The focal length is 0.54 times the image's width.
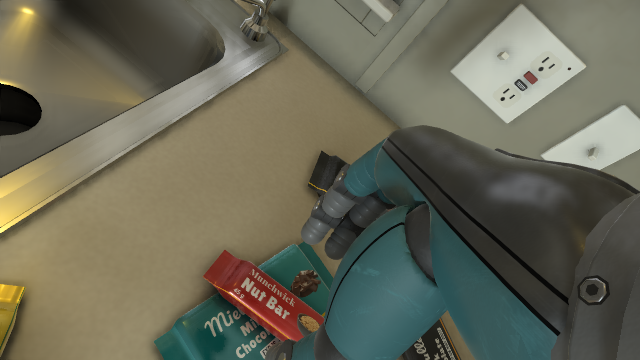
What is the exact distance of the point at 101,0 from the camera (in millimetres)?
518

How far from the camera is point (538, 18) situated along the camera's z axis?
0.457 m

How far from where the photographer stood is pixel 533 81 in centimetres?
49.0

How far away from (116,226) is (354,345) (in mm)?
250

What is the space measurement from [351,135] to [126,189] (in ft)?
1.039

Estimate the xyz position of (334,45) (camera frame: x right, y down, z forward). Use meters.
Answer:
(0.024, -0.221, 0.581)

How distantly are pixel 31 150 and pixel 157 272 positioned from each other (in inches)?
11.74

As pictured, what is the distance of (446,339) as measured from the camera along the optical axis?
15.23 inches

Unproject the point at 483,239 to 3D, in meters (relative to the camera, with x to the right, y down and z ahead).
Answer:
(0.031, 0.011, 0.066)

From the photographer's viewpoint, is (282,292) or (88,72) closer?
(282,292)

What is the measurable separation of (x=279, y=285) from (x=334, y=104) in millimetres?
329

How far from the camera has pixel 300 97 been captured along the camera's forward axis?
19.92 inches

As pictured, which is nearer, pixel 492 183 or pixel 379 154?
pixel 492 183

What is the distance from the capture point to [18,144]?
0.431m

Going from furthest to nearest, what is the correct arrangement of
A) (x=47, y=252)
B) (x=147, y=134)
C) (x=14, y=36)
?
1. (x=14, y=36)
2. (x=147, y=134)
3. (x=47, y=252)

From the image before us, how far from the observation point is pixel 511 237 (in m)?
0.062

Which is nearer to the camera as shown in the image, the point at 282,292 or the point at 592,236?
the point at 592,236

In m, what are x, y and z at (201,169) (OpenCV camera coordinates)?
(-0.117, -0.010, 0.350)

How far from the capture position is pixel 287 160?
0.422 meters

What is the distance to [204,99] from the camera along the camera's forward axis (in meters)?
0.397

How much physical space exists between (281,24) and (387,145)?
0.528 m

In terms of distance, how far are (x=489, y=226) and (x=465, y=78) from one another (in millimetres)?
521

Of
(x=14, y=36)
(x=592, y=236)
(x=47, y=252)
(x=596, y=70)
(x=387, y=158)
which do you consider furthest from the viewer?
(x=14, y=36)
